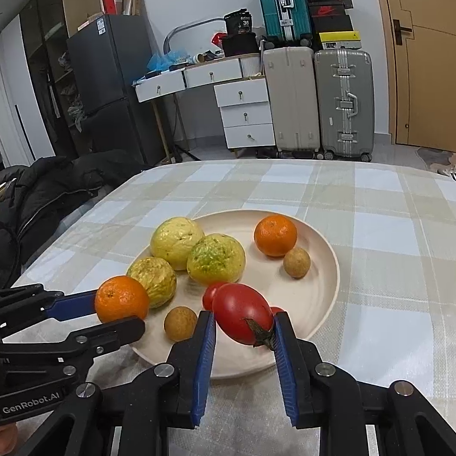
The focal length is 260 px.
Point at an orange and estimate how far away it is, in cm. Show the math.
Position in the image: (276, 232)
Edge pixels: (260, 250), (290, 220)
Size in pixels = √((290 − 260)² + (250 − 220)²) = 42 px
Real size ≈ 4.2 cm
Depth = focal length × real size ÷ size in pixels = 260 × 4.2 ÷ 42 = 26.0 cm
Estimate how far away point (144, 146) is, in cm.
240.6
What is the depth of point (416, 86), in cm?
196.1
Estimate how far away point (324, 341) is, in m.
0.19
